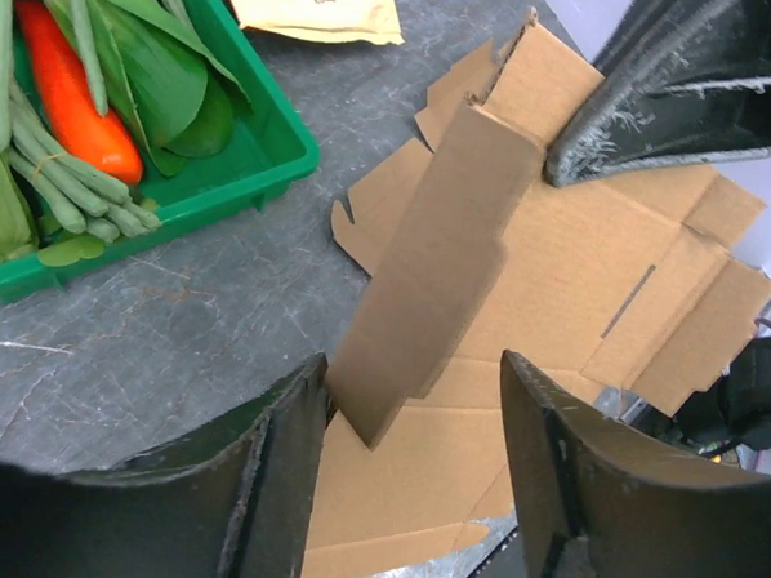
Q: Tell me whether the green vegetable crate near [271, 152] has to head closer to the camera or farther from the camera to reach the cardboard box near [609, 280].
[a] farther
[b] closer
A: [b]
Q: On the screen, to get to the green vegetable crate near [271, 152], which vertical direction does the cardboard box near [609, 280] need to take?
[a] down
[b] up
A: [b]
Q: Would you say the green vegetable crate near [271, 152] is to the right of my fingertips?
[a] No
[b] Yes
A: [a]
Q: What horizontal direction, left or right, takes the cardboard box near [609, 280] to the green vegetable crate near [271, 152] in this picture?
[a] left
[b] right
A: [a]
